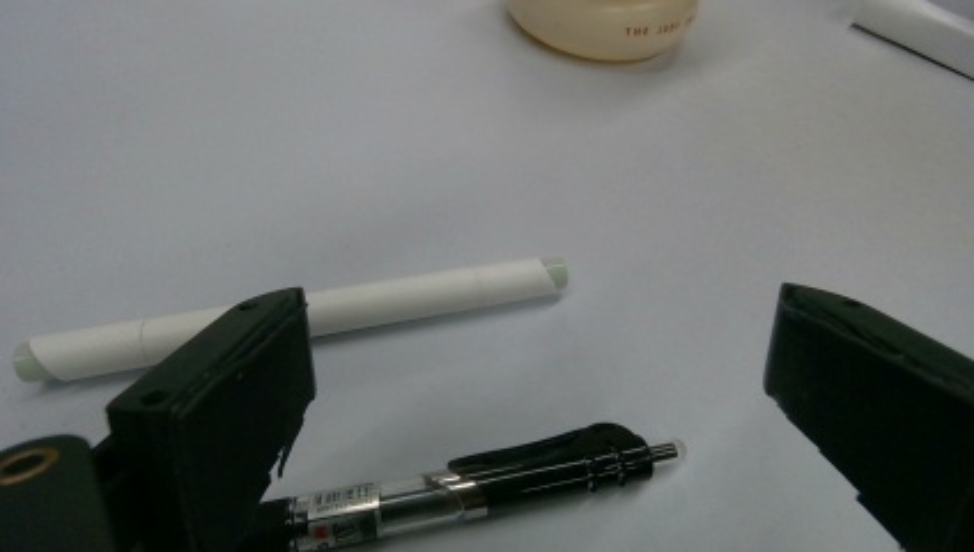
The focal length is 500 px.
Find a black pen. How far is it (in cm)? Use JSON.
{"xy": [596, 456], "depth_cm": 12.6}
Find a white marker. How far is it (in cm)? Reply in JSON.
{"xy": [106, 350], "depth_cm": 12.7}
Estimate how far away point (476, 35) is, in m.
0.259
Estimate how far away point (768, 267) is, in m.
0.181
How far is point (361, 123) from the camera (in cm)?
20.7
